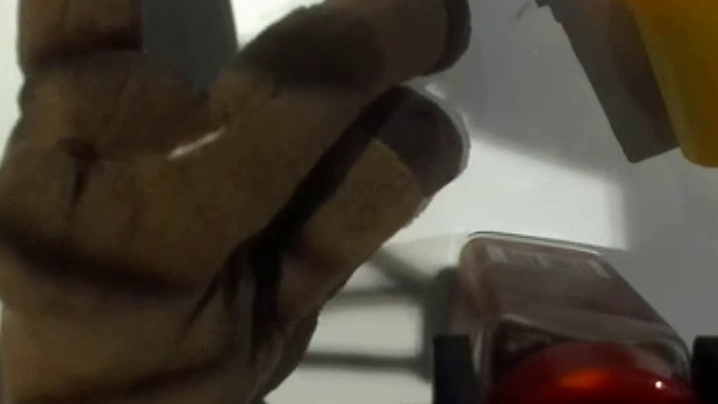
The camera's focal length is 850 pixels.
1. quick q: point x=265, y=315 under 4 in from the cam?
no
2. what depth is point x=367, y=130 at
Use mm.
213 mm
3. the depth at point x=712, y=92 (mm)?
200 mm
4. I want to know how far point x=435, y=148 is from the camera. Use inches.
8.9 in
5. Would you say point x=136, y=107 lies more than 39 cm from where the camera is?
no
